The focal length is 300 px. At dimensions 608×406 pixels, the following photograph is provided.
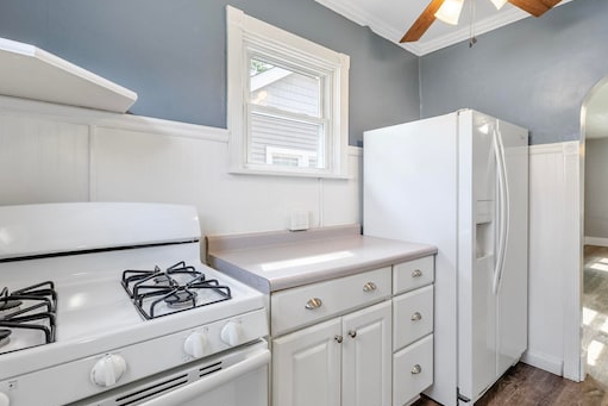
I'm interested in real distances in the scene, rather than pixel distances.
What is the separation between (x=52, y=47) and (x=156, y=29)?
1.36ft

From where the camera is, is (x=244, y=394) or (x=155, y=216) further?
(x=155, y=216)

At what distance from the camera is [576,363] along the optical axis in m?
1.88

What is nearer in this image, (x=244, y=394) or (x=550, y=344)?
(x=244, y=394)

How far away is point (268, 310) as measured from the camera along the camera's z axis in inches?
43.6

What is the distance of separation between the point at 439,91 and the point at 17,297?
2904 millimetres

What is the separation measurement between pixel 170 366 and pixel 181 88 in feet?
4.10

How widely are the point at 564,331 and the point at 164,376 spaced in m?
2.40

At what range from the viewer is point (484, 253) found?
172 centimetres

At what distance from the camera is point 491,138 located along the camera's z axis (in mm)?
1657

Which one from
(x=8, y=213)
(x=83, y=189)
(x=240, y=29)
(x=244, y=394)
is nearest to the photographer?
(x=244, y=394)

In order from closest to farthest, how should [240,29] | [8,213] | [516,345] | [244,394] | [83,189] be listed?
[244,394], [8,213], [83,189], [240,29], [516,345]

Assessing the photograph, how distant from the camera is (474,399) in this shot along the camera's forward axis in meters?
1.62

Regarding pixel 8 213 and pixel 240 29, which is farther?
pixel 240 29

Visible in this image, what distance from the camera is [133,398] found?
0.74 m

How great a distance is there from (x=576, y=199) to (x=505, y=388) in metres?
1.28

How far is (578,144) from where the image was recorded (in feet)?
6.02

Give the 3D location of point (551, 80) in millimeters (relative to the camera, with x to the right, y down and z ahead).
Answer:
(1715, -849, 1937)

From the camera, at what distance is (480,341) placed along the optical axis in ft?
5.37

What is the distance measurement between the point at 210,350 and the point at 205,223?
0.87 meters

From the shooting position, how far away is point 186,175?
5.10 feet

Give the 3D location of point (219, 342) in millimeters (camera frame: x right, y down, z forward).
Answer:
(-226, 377, 866)

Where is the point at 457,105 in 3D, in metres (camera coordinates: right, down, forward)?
(1.32, -0.84, 2.46)
